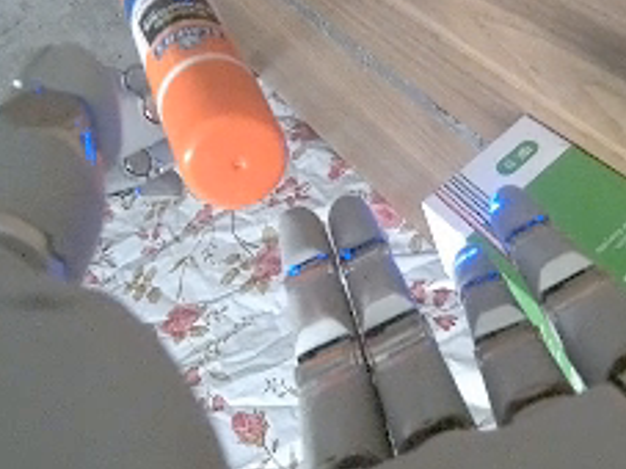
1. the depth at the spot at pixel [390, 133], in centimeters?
55.3 centimeters
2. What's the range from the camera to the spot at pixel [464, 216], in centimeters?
29.0 centimeters
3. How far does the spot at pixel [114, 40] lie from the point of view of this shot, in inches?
37.7 inches
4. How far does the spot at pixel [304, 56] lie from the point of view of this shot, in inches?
25.3 inches
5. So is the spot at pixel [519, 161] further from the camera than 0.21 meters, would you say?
yes
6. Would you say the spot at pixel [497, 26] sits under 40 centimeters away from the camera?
yes
